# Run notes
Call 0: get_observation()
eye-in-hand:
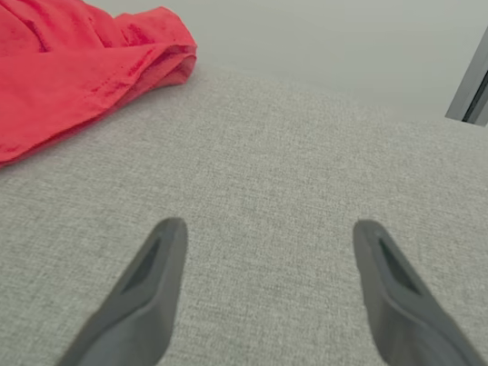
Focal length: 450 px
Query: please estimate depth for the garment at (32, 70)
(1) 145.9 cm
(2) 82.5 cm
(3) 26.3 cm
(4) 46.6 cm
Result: 3
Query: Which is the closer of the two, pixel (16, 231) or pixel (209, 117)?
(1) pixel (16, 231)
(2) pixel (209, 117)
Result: 1
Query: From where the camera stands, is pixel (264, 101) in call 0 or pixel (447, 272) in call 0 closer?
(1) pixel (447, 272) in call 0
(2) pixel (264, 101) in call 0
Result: 1
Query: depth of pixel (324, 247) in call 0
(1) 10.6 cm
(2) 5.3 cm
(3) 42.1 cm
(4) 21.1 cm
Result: 4
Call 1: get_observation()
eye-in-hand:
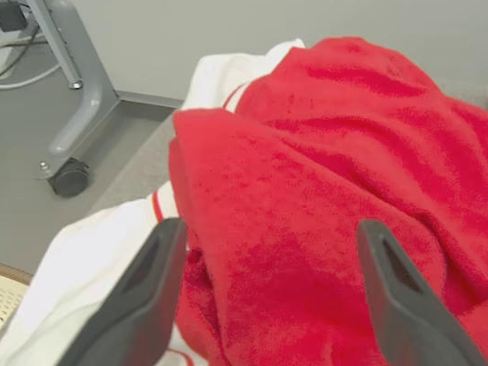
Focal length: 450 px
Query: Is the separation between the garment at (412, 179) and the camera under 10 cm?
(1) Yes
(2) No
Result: 2
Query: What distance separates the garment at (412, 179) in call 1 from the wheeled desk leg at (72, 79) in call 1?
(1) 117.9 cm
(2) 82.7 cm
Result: 2
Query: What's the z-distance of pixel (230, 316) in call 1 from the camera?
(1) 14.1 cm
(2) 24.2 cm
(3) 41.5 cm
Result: 1
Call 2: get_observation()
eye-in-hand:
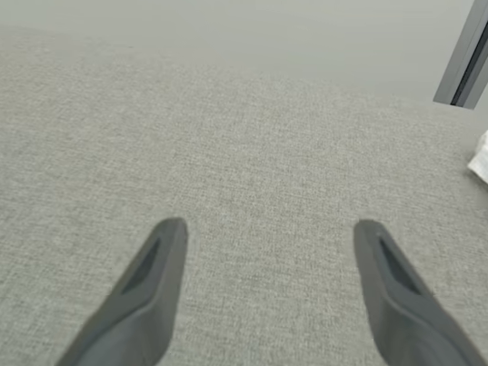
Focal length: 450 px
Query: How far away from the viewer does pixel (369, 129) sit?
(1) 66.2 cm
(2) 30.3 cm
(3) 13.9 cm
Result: 2
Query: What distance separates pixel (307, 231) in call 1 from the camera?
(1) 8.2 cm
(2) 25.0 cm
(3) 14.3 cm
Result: 3
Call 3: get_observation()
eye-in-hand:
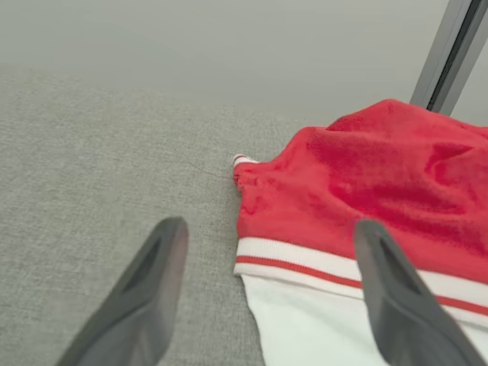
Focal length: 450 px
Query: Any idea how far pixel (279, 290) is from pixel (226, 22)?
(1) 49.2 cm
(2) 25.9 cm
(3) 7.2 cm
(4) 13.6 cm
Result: 1
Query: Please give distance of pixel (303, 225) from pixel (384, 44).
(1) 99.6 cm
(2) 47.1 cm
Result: 2
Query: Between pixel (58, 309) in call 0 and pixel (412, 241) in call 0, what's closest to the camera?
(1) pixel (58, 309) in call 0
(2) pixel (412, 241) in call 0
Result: 1
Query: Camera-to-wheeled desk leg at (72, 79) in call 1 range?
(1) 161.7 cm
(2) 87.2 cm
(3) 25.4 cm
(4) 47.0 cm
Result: 2
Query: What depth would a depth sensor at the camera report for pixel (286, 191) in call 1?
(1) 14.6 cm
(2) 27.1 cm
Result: 1
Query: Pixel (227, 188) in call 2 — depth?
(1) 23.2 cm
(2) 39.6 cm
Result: 1
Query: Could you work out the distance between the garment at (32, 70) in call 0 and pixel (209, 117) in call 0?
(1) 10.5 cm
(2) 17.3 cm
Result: 1
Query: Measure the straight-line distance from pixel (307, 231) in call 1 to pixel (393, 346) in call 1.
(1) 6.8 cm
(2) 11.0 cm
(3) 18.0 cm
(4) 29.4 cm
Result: 1
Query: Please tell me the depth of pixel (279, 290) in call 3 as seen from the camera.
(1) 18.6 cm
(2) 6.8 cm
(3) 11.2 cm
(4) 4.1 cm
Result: 1
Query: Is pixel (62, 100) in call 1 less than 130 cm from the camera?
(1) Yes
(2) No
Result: 1
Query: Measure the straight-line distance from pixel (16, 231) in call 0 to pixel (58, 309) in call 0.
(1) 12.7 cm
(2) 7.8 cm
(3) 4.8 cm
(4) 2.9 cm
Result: 3
